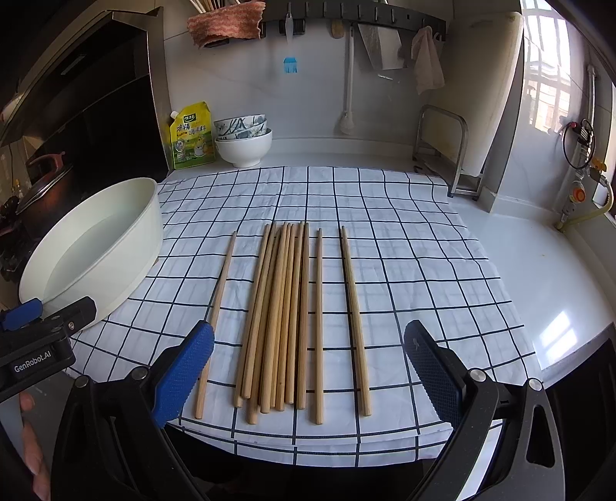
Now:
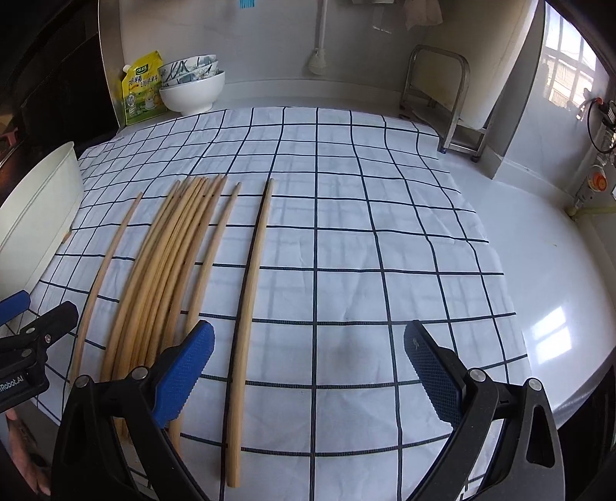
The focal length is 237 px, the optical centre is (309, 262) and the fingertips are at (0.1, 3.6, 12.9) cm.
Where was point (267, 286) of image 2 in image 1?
[362, 293]
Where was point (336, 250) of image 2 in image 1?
[397, 271]
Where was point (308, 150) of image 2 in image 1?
[359, 203]
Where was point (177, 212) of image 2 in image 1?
[281, 248]
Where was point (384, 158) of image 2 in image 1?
[412, 207]
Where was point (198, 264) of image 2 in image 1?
[312, 283]
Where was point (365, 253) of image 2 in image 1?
[414, 271]
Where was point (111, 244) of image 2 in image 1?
[222, 269]
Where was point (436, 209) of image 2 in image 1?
[451, 241]
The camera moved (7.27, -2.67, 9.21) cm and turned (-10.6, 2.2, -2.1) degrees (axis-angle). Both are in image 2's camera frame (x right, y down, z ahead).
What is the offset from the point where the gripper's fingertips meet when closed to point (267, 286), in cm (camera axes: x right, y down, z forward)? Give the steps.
Same point in image 1: (362, 293)
Lens distortion: small
With the camera's turn undone = (362, 293) rotated by (10.6, -2.2, 2.1) degrees = (352, 251)
Parallax in x = 352 - 267 = 85 px
Pixels from centre = 352 - 309 = 43 px
Depth = (focal length · move right - pixels from centre · move ahead) / parallax = (237 · 7.27 - 43 · 9.21) / 85 = (1722.99 - 396.03) / 85 = 1326.96 / 85 = 15.6 cm
Right of the camera = (x - centre x) · depth / focal length = (267 - 309) · 15.6 / 237 = -2.8 cm
Down from the camera = (y - centre y) · depth / focal length = (286 - 262) · 15.6 / 237 = 1.6 cm
From the fingertips = (right, down, depth) - fingertips = (-2.8, 1.6, 15.6) - (0.1, 3.6, 12.9) = (-2.9, -2.0, 2.7) cm
Between the fingers? no
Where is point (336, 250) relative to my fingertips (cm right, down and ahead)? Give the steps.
Same point in image 1: (397, 271)
Lens distortion: too large to triangulate
Depth ≈ 17.3 cm
Right of the camera = (x - centre x) · depth / focal length = (336 - 309) · 17.3 / 237 = 2.0 cm
Down from the camera = (y - centre y) · depth / focal length = (250 - 262) · 17.3 / 237 = -0.9 cm
From the fingertips = (right, down, depth) - fingertips = (2.0, -0.9, 17.3) - (0.1, 3.6, 12.9) = (1.9, -4.5, 4.4) cm
Between the fingers? no
